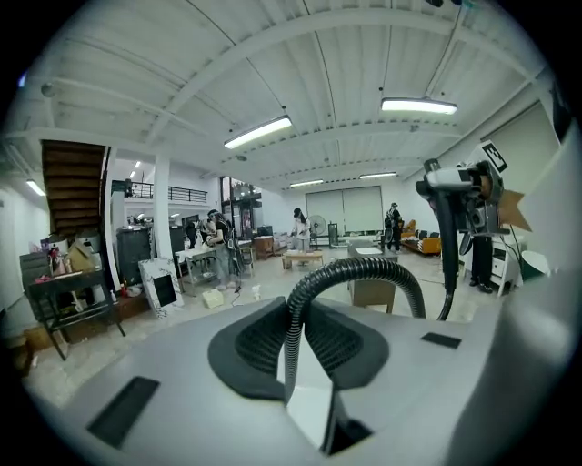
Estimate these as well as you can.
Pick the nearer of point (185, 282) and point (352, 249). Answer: Point (352, 249)
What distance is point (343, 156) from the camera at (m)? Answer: 3.24m
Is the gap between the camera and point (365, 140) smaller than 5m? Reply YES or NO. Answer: YES
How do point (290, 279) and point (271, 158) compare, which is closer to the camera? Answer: Point (290, 279)
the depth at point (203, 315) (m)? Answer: 1.54m
